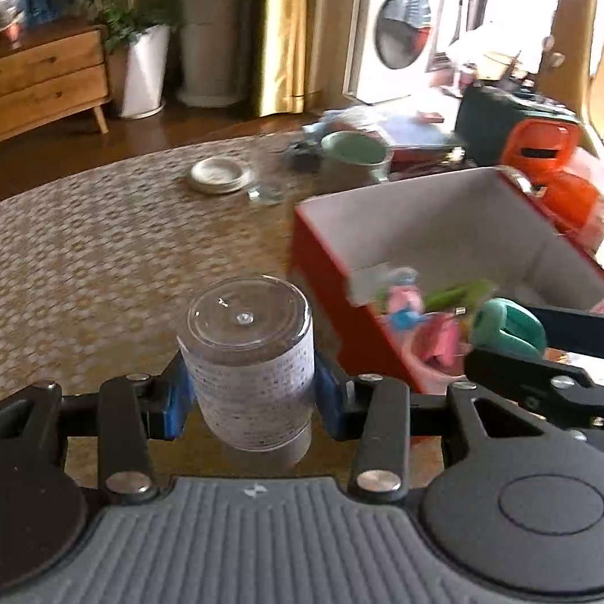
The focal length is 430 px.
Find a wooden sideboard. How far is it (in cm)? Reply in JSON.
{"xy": [47, 78], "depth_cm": 137.3}
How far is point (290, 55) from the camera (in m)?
1.64
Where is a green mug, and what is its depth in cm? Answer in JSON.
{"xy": [348, 148], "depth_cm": 55.1}
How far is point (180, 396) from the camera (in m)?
0.11
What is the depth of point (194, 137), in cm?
167.8
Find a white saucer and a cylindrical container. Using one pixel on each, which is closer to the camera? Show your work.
White saucer: at (218, 174), depth ≈ 59.4 cm
Cylindrical container: at (244, 331), depth ≈ 11.6 cm
Compare the depths: 11.6 < 59.4
Answer: cylindrical container
